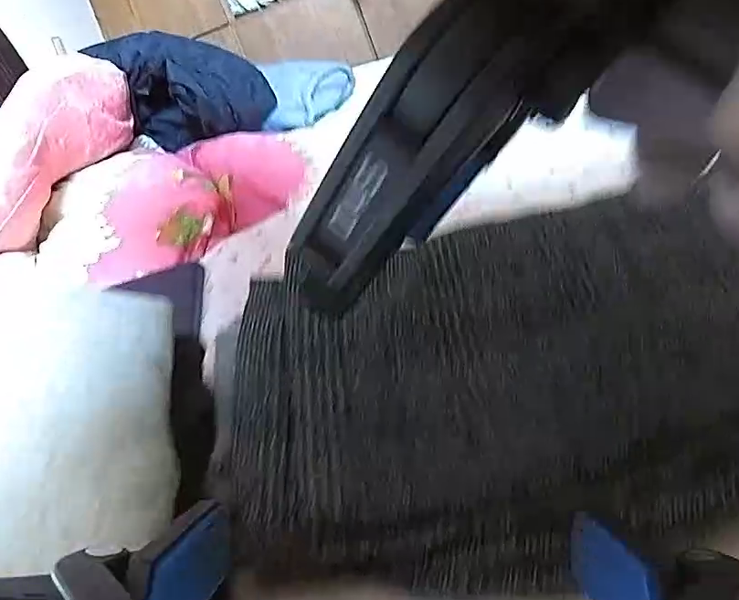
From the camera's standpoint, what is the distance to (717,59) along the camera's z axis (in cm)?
11.7

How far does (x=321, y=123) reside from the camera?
914mm

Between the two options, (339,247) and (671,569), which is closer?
(671,569)

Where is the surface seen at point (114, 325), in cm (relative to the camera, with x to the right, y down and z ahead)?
(-10.3, 0.9, 26.1)

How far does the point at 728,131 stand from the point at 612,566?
0.085 meters

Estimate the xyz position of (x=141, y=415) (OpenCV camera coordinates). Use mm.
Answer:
(-78, 38, 220)

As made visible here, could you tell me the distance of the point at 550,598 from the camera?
185 mm

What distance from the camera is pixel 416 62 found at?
0.119m

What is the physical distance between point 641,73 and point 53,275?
57.8cm

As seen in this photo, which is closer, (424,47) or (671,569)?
(671,569)

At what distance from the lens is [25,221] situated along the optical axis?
62.2 cm

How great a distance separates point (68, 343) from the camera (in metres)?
0.238

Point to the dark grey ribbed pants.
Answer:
(484, 389)

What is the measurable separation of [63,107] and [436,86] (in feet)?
2.252

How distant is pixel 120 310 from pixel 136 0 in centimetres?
215.1

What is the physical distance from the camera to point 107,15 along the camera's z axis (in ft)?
6.702

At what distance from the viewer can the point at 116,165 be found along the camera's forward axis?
755mm

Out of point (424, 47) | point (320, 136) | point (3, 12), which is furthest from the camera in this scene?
point (3, 12)
